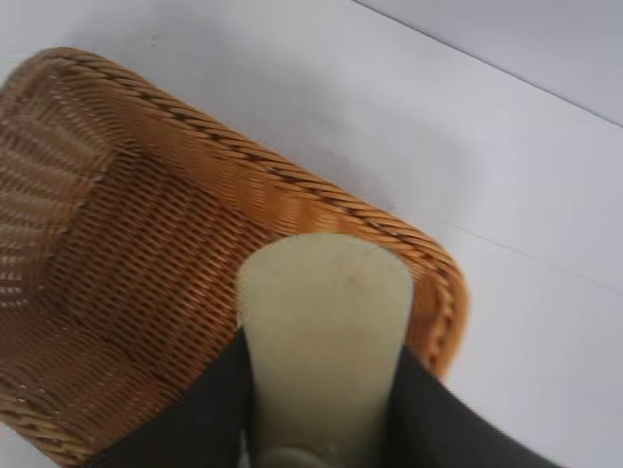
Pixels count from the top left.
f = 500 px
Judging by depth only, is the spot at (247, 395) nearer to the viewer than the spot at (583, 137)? Yes
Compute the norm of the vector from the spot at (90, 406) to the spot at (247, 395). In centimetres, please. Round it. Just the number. 24
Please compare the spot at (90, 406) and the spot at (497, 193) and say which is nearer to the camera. spot at (90, 406)
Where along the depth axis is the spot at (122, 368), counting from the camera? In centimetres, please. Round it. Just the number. 32
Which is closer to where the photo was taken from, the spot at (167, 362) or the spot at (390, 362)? spot at (390, 362)
